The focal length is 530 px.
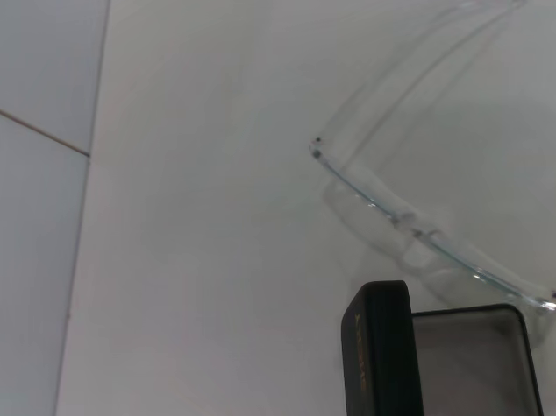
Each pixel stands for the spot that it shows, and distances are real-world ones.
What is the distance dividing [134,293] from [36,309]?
0.244 ft

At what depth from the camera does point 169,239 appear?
420 mm

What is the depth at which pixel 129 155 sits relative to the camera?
0.475 meters

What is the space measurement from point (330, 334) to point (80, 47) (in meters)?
0.350

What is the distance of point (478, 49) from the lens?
1.120ft

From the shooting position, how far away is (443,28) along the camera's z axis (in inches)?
14.01

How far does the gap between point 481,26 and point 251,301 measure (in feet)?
0.765

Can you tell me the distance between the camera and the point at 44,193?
437 mm

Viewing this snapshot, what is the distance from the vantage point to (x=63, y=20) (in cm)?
48.3

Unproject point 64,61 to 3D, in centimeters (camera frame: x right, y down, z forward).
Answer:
(-18.9, -13.0, 47.6)

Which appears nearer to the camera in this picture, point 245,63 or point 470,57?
point 470,57

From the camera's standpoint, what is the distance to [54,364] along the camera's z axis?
42.4 centimetres

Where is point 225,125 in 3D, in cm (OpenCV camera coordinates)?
(-4.1, -6.6, 42.4)

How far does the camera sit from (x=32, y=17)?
0.454m

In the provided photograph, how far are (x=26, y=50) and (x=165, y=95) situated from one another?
11.6cm

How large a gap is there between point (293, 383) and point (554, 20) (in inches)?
10.72

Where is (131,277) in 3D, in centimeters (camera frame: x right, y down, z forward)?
(-11.8, 5.6, 43.0)

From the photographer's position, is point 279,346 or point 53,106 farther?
point 53,106

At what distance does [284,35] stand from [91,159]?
20.8 cm

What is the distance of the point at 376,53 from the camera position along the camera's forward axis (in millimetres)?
369
